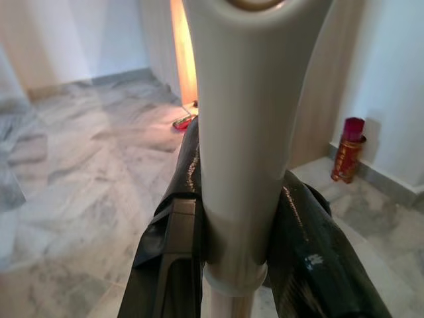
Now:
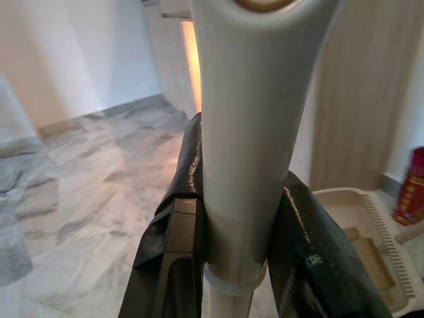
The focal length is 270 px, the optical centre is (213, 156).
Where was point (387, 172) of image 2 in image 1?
[332, 141]
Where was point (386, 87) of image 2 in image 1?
[329, 66]
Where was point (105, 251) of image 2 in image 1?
[89, 191]
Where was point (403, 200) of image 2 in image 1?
[338, 161]
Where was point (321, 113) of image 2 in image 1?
hidden
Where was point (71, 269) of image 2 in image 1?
[60, 203]
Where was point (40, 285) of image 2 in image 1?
[33, 213]
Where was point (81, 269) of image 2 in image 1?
[69, 204]
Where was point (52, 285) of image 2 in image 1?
[43, 214]
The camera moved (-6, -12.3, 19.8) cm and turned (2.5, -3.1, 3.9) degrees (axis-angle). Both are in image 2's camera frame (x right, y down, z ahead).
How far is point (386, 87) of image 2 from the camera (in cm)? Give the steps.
In image 1: (329, 66)
Lens distortion: small
With the camera's turn undone = (329, 66) rotated by (-2.5, 3.1, -3.9) degrees = (339, 69)
Shift in x = 339 − 386 = -47 px
Pixels from centre = 339 − 213 = 126 px
Depth = (focal length × move right − pixels from centre × move ahead) ÷ shift = (270 × (-6) − 126 × 19.8) ÷ (-47) = (-1620 − 2494.8) ÷ (-47) = -4114.8 ÷ (-47) = 87.5 cm
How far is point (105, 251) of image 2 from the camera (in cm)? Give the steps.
In image 1: (89, 191)
Lens distortion: small
With the camera's turn undone = (89, 191) rotated by (-2.5, 3.1, -3.9) degrees = (108, 210)
Shift in y = 210 − 251 = -41 px
Pixels from centre = 210 − 156 = 54 px
Depth = (focal length × move down − pixels from centre × move ahead) ÷ shift = (270 × (-12.3) − 54 × 19.8) ÷ (-41) = (-3321 − 1069.2) ÷ (-41) = -4390.2 ÷ (-41) = 107.1 cm
